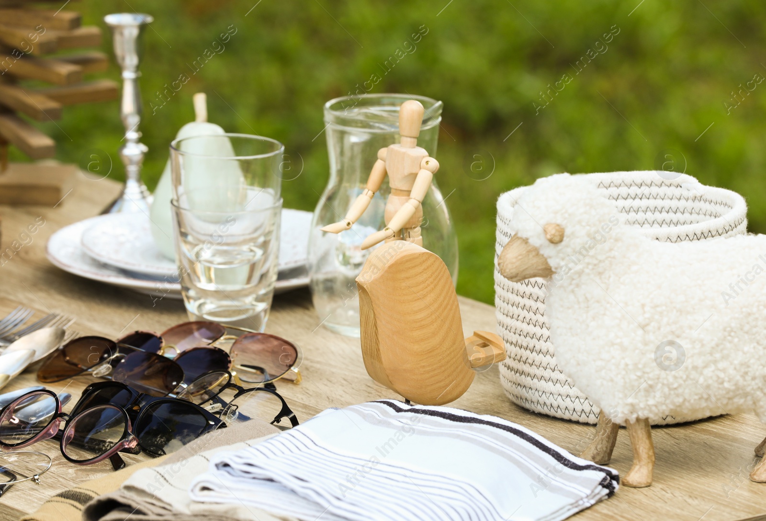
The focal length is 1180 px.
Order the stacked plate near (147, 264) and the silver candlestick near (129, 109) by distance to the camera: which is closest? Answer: The stacked plate.
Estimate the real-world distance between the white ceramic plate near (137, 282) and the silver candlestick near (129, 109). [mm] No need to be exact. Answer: 314 mm.
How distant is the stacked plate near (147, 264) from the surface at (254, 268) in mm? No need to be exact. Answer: 146 mm.
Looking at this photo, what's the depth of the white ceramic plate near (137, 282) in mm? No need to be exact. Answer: 1084 mm.
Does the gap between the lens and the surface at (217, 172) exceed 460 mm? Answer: Yes.
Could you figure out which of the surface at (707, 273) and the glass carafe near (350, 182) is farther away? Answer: The glass carafe near (350, 182).
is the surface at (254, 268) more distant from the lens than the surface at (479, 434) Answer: Yes.
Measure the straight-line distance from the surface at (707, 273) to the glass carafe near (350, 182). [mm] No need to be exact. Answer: 353 mm.
